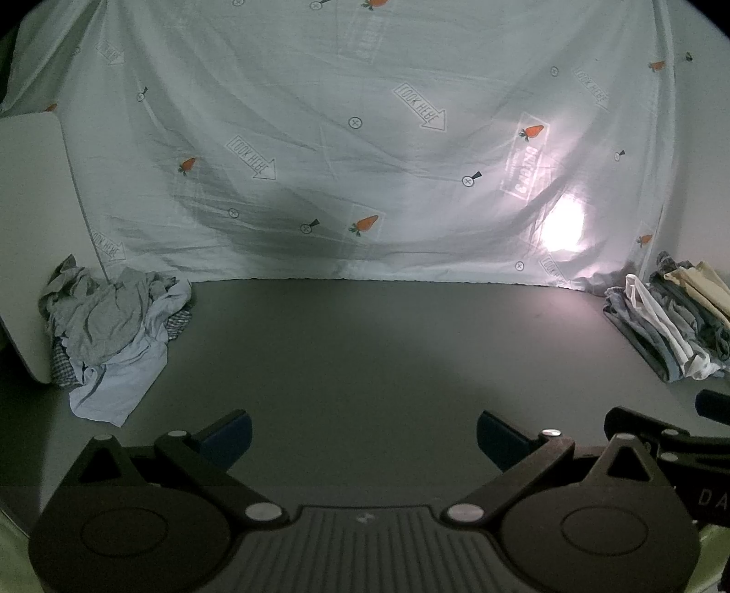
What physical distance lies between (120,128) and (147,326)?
0.544m

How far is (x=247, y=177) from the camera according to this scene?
0.725 m

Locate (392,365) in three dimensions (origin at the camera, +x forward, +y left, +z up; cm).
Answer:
(55.0, -4.6, -11.3)

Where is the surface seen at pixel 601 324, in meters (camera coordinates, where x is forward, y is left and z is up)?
(0.676, -0.570, -0.055)

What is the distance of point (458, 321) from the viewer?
0.671 metres

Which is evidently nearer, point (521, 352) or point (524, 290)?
point (521, 352)

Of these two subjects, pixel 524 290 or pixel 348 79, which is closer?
pixel 348 79

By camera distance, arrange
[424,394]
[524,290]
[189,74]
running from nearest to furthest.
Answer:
[424,394], [189,74], [524,290]

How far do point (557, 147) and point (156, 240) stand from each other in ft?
3.465

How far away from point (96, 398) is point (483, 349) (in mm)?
699

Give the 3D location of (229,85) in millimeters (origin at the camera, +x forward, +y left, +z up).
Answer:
(622, 307, 488)

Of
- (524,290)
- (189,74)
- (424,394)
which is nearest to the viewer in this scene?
(424,394)

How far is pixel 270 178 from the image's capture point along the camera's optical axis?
0.728 meters

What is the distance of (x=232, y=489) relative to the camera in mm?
62

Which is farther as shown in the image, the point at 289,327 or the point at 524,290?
the point at 524,290

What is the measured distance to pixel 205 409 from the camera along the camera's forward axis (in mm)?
448

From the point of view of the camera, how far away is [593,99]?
0.605m

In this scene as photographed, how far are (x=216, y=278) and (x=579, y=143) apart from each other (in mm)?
1004

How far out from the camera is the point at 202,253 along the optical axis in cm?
81.1

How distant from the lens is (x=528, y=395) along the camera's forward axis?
0.481 m

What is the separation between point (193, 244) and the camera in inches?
31.40

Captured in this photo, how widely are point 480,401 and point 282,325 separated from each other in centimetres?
39.5

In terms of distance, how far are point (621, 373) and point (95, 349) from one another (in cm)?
100.1
